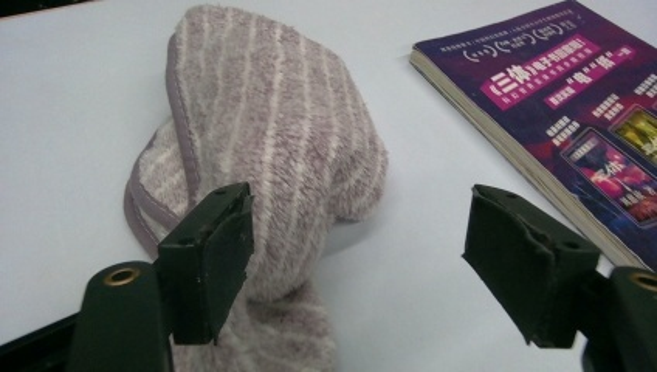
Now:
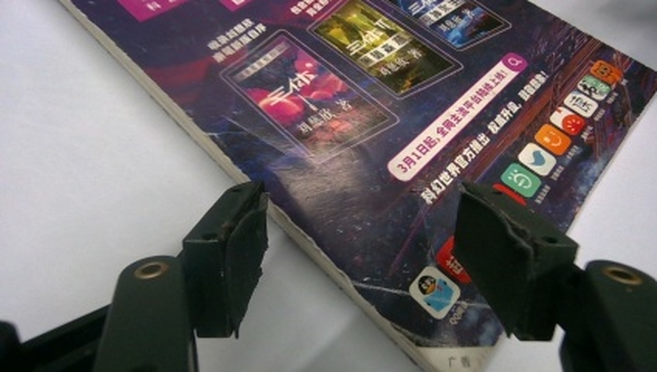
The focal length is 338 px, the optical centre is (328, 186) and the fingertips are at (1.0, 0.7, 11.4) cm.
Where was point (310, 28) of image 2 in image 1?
[611, 129]
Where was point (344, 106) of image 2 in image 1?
[650, 191]
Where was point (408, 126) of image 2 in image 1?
out of view
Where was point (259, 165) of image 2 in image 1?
[605, 220]
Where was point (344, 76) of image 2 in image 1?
[645, 169]
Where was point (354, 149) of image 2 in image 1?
out of view
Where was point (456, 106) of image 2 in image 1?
out of view
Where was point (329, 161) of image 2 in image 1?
[650, 228]
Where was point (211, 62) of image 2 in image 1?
[552, 145]
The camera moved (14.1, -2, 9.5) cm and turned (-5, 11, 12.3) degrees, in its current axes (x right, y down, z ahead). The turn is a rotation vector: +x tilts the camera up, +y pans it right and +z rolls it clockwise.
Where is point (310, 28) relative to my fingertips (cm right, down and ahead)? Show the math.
In image 1: (611, 129)
Lens distortion: small
Without the rotation = (611, 129) rotated by (5, -11, -12.3) degrees = (502, 60)
Shift in x = 502 − 310 = 192 px
Pixels from centre = 502 − 328 = 174 px
Depth = (focal length × move right − pixels from centre × move ahead) / shift = (338 × 14.1 − 174 × 9.5) / 192 = (4765.8 − 1653) / 192 = 3112.8 / 192 = 16.2 cm
Right of the camera = (x − centre x) × depth / focal length = (310 − 328) × 16.2 / 338 = -0.9 cm
Down from the camera = (y − centre y) × depth / focal length = (28 − 186) × 16.2 / 338 = -7.6 cm
Offset = (right, down, depth) − fingertips = (-0.9, -7.6, 16.2) − (1.0, 0.7, 11.4) = (-1.9, -8.3, 4.8) cm
Would the fingertips close on that exact spot? no
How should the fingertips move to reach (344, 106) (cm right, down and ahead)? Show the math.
In image 1: (650, 191)
Lens distortion: small
Without the rotation = (650, 191) rotated by (5, -11, -12.3) degrees = (539, 109)
Shift in x = 539 − 344 = 195 px
Pixels from centre = 539 − 328 = 211 px
Depth = (focal length × move right − pixels from centre × move ahead) / shift = (338 × 14.1 − 211 × 9.5) / 195 = (4765.8 − 2004.5) / 195 = 2761.3 / 195 = 14.2 cm
Right of the camera = (x − centre x) × depth / focal length = (344 − 328) × 14.2 / 338 = 0.7 cm
Down from the camera = (y − centre y) × depth / focal length = (106 − 186) × 14.2 / 338 = -3.4 cm
Offset = (right, down, depth) − fingertips = (0.7, -3.4, 14.2) − (1.0, 0.7, 11.4) = (-0.3, -4.1, 2.8) cm
Would the fingertips close on that exact spot? no
